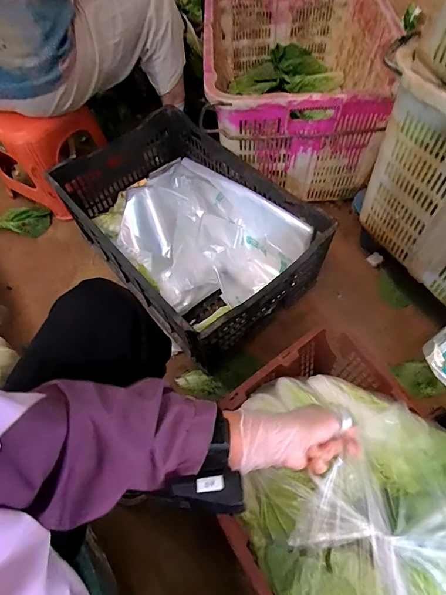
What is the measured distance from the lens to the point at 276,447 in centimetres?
37.0

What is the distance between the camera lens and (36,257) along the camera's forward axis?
3.281 feet

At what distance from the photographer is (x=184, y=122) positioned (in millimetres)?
1041

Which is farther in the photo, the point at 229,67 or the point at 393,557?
the point at 229,67

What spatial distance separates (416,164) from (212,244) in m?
0.456

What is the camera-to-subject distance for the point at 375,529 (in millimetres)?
373

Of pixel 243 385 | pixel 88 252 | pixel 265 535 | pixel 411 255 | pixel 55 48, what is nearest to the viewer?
pixel 265 535

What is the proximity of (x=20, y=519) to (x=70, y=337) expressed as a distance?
0.241 meters

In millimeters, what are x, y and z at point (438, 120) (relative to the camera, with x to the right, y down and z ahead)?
(318, -262, 514)

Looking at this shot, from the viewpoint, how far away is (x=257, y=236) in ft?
2.992

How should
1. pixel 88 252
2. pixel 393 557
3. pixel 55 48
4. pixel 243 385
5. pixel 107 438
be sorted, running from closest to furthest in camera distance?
pixel 107 438 → pixel 393 557 → pixel 243 385 → pixel 55 48 → pixel 88 252

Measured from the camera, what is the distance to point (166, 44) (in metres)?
1.013

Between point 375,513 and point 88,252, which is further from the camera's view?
point 88,252

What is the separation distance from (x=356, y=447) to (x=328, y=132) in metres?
0.718

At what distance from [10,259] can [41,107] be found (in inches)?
16.73

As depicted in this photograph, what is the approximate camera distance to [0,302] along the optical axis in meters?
0.895

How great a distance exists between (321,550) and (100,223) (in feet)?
2.793

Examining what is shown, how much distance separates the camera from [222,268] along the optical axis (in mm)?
869

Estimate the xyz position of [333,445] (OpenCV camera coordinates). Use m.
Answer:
(0.127, 0.169, 0.398)

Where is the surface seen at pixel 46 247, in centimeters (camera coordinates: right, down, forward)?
(-51.8, -14.7, 101.8)

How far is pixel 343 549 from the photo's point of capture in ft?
1.218

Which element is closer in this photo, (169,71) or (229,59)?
(169,71)

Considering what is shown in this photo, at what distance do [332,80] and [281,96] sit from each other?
0.568m
